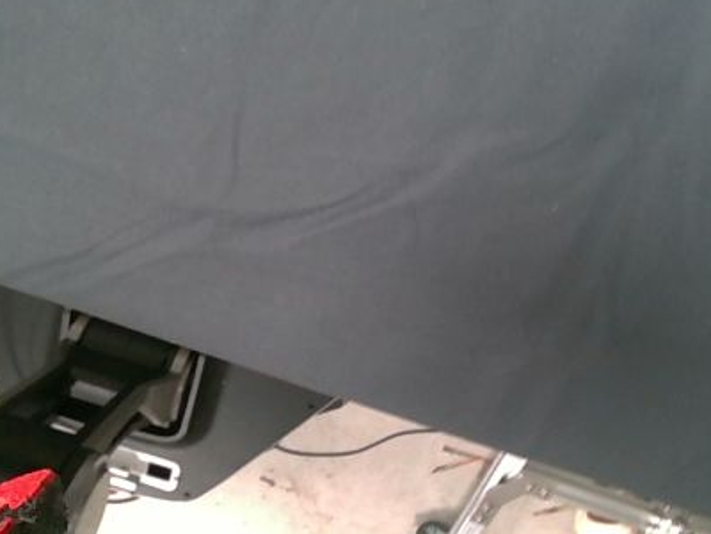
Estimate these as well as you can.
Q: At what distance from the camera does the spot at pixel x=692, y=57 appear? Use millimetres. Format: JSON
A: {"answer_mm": 230}
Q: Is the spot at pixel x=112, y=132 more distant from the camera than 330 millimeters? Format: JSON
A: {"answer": false}
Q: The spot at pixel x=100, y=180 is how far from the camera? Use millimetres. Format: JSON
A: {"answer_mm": 250}
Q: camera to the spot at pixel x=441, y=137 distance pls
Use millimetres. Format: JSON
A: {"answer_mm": 244}
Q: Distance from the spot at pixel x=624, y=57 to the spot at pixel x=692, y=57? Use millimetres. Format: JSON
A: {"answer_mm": 22}
